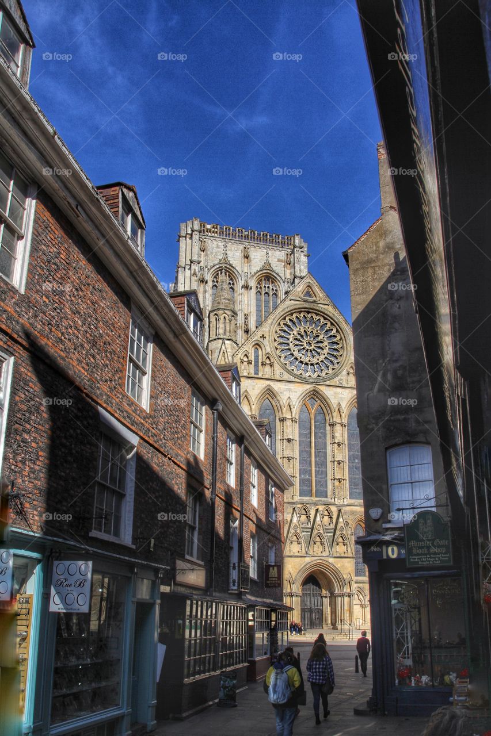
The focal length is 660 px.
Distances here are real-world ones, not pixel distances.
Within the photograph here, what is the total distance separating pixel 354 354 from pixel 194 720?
8.63 metres

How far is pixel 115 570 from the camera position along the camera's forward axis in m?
10.1

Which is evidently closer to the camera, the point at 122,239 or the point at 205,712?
the point at 122,239

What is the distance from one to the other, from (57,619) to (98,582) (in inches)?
51.3

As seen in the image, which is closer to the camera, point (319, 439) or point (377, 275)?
point (377, 275)

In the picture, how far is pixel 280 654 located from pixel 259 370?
116ft

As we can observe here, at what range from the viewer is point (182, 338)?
46.4 ft

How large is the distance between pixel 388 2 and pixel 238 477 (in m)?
17.1

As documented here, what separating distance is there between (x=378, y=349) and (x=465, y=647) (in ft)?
22.2

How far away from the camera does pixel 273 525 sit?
2552 centimetres

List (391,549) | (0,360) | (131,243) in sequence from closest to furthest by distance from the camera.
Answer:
(0,360), (131,243), (391,549)

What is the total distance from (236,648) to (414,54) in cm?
1670

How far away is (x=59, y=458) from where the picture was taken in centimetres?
888

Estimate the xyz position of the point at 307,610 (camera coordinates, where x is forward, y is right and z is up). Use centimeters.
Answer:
(4109, 384, -1514)

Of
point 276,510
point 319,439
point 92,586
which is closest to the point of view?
point 92,586

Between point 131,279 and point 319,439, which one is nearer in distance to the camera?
point 131,279

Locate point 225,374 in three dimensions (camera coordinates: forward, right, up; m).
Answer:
(22.53, -0.67, -0.21)

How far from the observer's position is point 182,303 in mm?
16250

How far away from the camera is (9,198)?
8172 millimetres

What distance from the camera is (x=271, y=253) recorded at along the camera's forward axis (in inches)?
2721

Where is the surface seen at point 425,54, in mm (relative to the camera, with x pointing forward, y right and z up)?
(3160, 860, 1501)

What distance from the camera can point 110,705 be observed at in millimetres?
9820

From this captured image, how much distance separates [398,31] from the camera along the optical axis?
3596 mm
